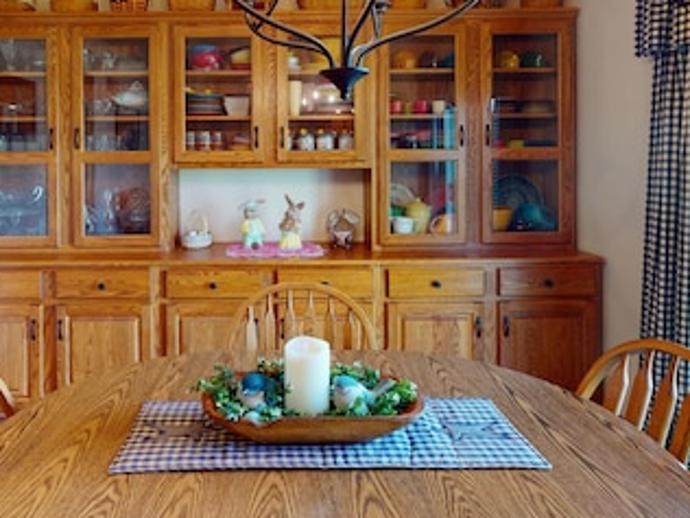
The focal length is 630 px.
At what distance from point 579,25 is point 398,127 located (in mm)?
1018

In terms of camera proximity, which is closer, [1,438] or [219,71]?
[1,438]

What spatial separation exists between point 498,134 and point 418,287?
36.1 inches

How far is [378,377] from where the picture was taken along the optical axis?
55.7 inches

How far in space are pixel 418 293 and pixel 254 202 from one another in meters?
1.05

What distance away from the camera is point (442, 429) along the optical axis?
4.29ft

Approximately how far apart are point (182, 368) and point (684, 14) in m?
2.05

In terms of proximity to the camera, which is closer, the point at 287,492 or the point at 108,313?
the point at 287,492

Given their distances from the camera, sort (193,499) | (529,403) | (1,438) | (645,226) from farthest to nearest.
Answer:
(645,226), (529,403), (1,438), (193,499)

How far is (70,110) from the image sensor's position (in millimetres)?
3027

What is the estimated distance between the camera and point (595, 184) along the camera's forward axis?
3165 mm

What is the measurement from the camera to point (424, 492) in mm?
1048

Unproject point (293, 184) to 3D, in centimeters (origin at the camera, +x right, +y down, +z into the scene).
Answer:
(-30, -42, 348)

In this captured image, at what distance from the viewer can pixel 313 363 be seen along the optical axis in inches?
47.9

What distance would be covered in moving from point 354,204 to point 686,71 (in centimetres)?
170

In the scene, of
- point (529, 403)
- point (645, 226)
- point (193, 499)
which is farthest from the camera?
point (645, 226)

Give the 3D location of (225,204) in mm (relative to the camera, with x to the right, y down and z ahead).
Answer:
(-678, -309, 3474)

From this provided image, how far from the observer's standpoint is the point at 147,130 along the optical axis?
10.2 feet

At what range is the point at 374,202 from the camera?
3203 millimetres

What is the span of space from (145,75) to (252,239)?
100 cm

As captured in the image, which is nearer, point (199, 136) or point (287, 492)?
point (287, 492)

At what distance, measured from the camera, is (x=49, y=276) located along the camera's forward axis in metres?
2.87

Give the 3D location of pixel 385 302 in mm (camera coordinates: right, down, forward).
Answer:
(179, 202, 3007)
